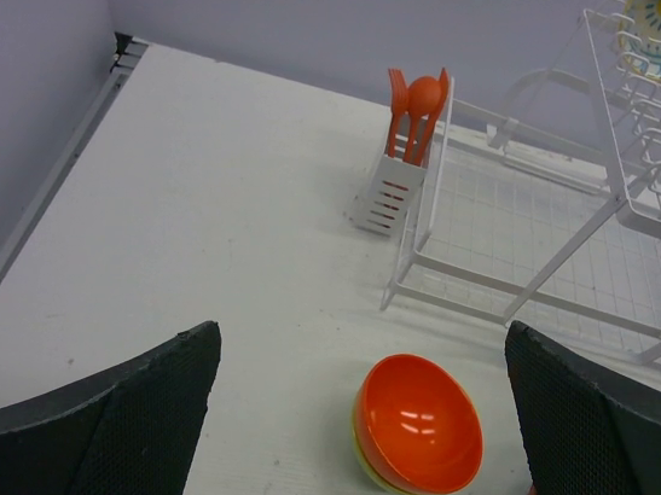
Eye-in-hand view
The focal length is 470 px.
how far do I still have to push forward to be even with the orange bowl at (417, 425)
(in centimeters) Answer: 9.1
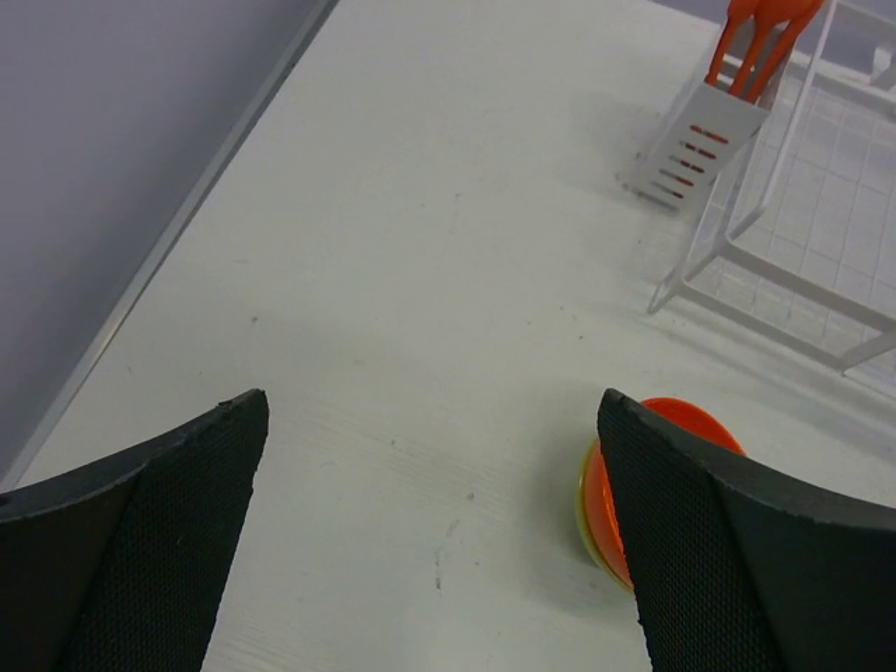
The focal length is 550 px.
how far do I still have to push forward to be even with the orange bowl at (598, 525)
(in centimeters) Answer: 3.4
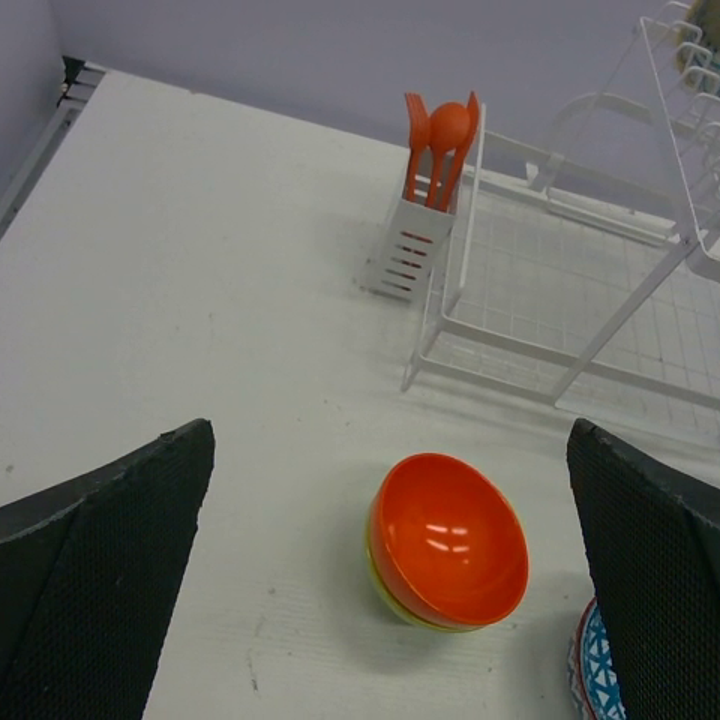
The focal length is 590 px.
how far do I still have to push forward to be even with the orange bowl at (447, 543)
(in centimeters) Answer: 9.3
